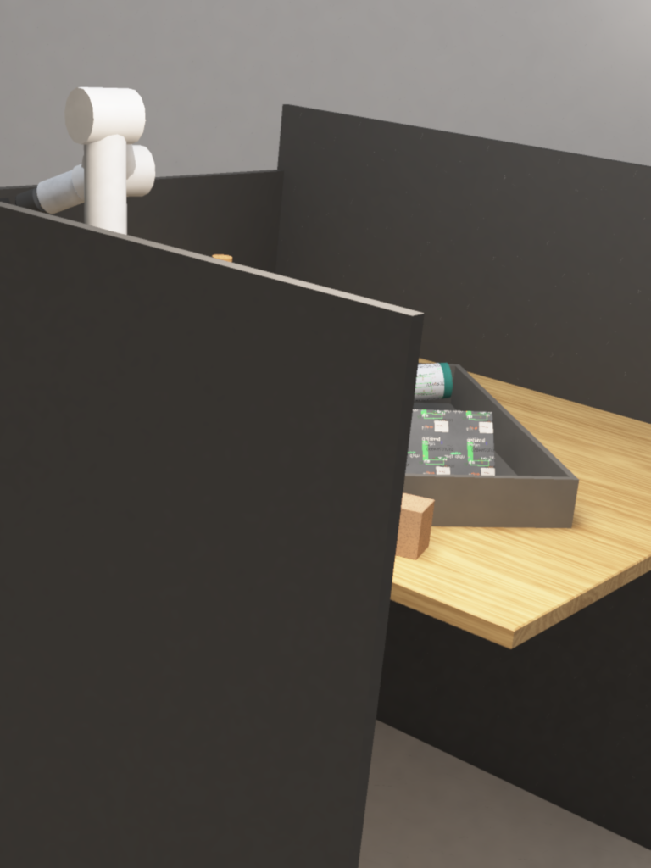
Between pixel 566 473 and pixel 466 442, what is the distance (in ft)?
0.524

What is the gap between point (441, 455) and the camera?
2.101 meters

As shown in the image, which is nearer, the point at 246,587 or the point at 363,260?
the point at 246,587

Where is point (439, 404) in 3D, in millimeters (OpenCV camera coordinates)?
(207, -53, 2576)

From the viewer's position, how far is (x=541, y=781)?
291.2 centimetres

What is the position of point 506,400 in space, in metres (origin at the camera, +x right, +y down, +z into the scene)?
(0.341, -0.063, 2.667)

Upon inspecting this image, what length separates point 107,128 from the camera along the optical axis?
2081 mm

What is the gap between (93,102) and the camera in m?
2.060

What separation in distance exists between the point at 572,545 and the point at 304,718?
616 millimetres

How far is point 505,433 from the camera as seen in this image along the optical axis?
2.298 meters

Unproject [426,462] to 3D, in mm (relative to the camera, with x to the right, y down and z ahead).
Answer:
(150, 42, 2093)

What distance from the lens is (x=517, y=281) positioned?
2.729m

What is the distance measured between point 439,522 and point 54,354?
624mm

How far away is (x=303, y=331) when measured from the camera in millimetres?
1421

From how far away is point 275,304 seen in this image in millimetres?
1439

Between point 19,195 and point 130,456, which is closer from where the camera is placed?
point 130,456

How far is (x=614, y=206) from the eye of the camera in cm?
257.2

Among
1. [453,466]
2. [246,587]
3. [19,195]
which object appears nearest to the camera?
[246,587]

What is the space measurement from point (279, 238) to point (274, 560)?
1677mm

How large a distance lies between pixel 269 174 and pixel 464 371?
2.438 feet

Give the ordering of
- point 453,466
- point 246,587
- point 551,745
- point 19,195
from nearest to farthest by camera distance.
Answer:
point 246,587, point 453,466, point 19,195, point 551,745

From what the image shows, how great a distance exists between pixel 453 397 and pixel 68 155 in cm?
367.4
